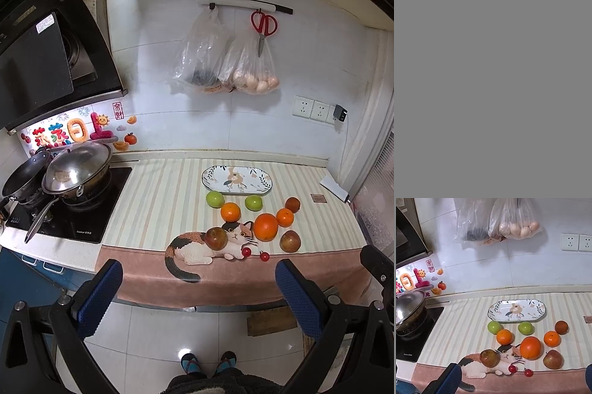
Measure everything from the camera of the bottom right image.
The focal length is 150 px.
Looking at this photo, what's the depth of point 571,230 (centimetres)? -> 60.9 cm
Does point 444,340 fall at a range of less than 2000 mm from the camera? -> yes
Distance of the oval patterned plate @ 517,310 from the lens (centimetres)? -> 73.3 cm
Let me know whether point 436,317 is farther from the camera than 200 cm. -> no
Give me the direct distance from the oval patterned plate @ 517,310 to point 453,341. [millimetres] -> 342 mm
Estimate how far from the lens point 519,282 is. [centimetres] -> 83.9 cm
